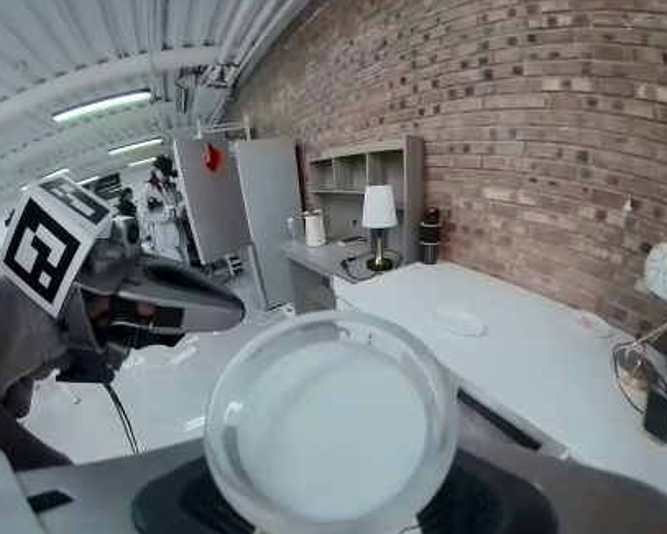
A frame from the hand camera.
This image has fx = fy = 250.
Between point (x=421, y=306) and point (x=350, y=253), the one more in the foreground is point (x=421, y=306).
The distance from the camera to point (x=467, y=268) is 41.5 inches.
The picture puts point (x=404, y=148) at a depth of 41.2 inches.
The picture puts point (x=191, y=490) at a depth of 1.6 inches.
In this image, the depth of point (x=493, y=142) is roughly 32.6 inches.
